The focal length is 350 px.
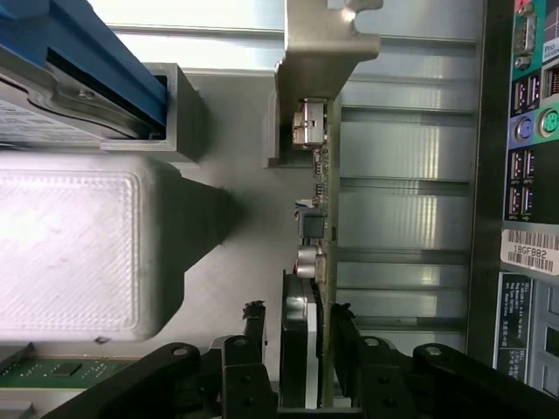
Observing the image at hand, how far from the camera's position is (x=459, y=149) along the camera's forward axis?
0.19 meters

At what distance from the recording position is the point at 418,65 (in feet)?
0.63

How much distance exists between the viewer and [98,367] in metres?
0.18

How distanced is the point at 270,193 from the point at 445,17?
138 mm

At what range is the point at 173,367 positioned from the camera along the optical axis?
91 mm

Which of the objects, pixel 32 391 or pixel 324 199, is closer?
pixel 324 199

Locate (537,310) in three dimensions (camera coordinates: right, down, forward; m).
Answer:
(0.137, 0.051, 0.180)

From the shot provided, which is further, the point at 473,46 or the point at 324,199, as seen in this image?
the point at 473,46

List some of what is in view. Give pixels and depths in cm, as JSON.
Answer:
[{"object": "thin green gpu", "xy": [294, 350], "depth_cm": 11.6}, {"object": "grey plastic holder", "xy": [182, 115], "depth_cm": 15.5}]

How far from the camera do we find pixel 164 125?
0.15 metres

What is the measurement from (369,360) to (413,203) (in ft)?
0.40

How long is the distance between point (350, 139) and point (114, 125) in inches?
4.79

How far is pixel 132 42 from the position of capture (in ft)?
0.62

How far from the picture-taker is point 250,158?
18.8 cm

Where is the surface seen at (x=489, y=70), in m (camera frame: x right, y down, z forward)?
(0.110, -0.075, 0.177)

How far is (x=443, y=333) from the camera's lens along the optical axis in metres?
0.20

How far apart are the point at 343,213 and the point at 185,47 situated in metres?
0.13

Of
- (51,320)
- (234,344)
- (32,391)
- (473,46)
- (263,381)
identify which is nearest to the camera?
(51,320)
